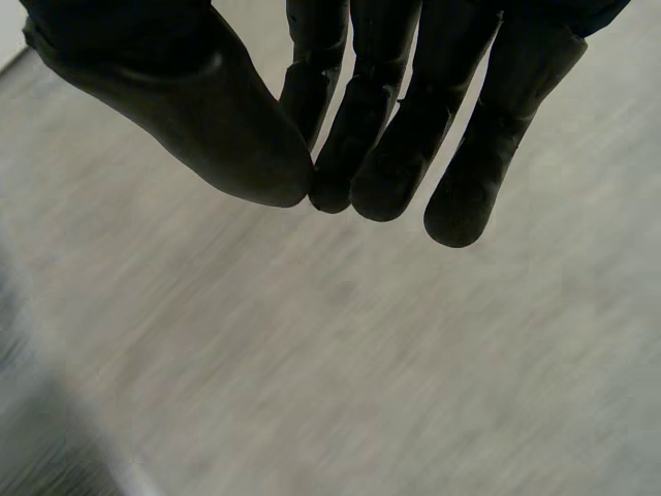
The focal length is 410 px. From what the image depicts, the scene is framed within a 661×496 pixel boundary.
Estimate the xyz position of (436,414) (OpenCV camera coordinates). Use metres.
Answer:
(0.146, 0.228, 0.541)

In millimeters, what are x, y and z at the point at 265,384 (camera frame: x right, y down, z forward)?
(-86, 199, 576)

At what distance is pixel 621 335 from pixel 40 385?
83.8 cm

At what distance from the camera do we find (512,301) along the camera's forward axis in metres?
0.567

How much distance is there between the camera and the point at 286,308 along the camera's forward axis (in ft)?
1.973

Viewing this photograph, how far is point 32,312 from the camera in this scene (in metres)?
0.644

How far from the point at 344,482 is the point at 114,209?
0.549m

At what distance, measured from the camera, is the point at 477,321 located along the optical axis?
0.566 meters

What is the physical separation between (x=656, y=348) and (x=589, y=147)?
298 mm

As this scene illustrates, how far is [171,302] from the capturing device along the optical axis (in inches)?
24.54

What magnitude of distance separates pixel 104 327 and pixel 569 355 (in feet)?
2.213

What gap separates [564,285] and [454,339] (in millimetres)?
171

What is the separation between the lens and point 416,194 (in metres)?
0.622

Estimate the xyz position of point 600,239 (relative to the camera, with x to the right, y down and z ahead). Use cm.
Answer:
(39.0, -0.8, 57.5)

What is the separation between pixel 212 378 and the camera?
1.926 ft

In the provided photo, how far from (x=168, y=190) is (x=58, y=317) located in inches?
10.40

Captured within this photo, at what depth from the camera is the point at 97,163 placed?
702mm

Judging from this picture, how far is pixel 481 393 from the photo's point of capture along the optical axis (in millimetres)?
542
